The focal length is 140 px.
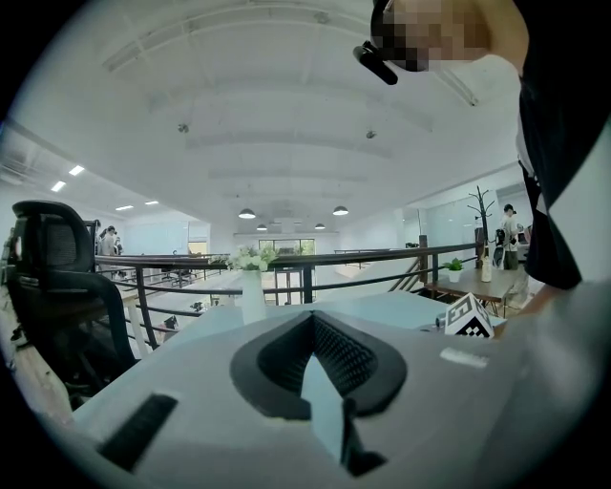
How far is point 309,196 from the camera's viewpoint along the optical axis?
5739mm

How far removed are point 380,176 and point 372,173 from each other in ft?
1.09

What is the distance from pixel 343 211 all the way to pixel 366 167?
5.357 feet

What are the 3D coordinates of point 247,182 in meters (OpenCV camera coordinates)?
(-2.172, -2.111, 4.590)

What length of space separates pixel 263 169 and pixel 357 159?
288.9cm

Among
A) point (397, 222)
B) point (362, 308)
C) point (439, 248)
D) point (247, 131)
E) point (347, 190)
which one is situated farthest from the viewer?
point (347, 190)

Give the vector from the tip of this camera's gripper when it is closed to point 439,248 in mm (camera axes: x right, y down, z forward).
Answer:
(1409, 7, 1160)

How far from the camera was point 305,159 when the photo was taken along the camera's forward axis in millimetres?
3805

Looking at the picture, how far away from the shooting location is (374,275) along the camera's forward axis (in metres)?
2.66

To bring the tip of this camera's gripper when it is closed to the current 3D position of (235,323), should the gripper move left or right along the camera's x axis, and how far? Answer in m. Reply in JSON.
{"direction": "left", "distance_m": 0.331}

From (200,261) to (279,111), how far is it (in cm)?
302.7

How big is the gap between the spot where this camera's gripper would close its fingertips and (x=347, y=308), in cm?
71.4

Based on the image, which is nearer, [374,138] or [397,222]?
[374,138]

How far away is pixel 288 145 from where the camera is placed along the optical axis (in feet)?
10.41

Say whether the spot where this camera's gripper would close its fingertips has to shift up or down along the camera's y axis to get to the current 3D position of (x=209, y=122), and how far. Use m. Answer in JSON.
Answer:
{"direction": "up", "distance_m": 2.551}

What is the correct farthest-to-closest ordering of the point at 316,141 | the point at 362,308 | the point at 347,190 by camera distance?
the point at 347,190 → the point at 316,141 → the point at 362,308

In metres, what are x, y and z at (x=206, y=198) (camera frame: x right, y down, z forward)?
(-3.510, -1.537, 4.179)

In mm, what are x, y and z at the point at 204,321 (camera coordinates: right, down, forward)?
(-471, 350, 516)

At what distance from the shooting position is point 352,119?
243.2cm

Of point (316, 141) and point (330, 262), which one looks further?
point (316, 141)

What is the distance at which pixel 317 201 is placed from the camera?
6060mm

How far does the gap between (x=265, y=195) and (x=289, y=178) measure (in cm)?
132.4

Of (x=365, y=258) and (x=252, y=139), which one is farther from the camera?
(x=252, y=139)

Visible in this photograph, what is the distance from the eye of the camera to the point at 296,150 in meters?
3.40

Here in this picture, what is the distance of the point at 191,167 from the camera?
3.06 metres

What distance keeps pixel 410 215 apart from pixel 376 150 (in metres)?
2.79

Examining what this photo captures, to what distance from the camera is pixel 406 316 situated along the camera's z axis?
0.53 meters
